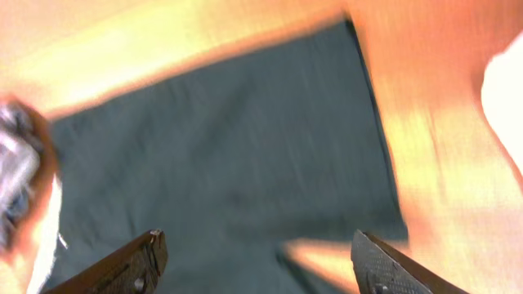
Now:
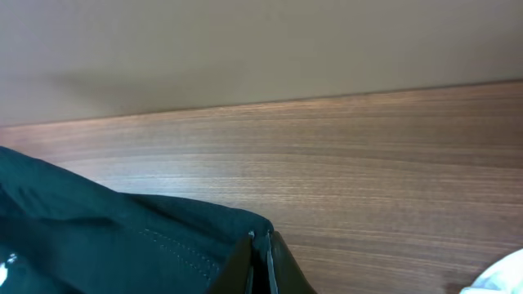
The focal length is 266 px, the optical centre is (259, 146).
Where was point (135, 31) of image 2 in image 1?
out of view
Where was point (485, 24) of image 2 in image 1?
out of view
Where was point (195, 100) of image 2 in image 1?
out of view
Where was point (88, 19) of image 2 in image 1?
out of view
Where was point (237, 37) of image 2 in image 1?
out of view
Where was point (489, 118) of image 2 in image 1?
out of view
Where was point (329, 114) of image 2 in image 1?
out of view
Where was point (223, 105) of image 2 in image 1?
out of view
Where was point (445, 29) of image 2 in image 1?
out of view
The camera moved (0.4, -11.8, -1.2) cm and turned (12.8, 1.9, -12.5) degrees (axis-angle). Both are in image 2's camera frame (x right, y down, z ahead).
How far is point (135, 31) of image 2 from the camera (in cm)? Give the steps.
In image 1: out of view, so can't triangulate
Depth by eye ≈ 34.0 cm
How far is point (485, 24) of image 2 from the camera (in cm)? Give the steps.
In image 1: out of view, so can't triangulate
Depth by eye ≈ 28.2 cm
